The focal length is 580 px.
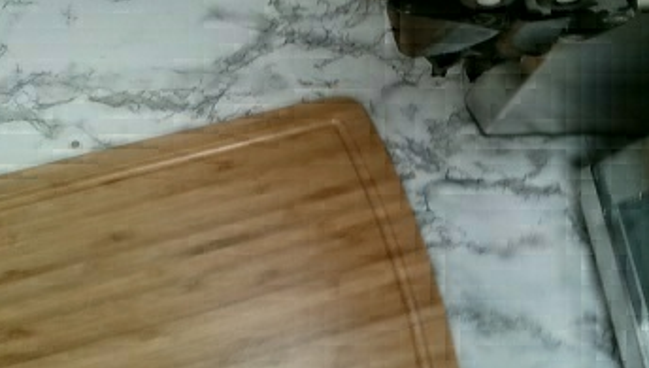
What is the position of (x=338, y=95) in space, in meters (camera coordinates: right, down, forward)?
(0.011, -0.067, 0.439)

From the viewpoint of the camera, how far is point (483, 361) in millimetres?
391

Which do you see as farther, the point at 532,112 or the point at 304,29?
the point at 304,29

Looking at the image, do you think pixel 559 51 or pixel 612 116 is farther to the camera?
pixel 612 116

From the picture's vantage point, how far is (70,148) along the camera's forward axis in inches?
16.85

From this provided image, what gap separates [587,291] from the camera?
1.316ft

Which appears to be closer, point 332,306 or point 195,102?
point 332,306

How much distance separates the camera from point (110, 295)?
1.264 feet

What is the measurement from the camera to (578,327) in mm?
395

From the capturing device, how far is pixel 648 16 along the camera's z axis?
0.864ft

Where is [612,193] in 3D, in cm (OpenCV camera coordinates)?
(17.6, 0.6, 35.0)

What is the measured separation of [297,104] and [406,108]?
82mm

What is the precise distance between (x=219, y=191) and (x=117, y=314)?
10.0 centimetres

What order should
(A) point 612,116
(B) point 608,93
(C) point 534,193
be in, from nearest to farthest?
(B) point 608,93, (A) point 612,116, (C) point 534,193

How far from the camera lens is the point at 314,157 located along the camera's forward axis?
40.7 cm

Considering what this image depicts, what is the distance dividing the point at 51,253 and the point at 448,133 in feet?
0.935

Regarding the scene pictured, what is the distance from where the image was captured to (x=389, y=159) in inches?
16.03

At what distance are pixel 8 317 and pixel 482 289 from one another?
12.23 inches

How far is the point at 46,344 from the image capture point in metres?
0.379

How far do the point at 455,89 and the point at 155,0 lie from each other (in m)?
0.241

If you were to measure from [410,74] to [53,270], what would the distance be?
0.930 feet

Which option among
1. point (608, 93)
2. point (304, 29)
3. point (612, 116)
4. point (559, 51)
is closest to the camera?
point (559, 51)

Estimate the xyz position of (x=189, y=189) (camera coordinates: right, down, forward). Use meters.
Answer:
(-0.091, 0.004, 0.401)
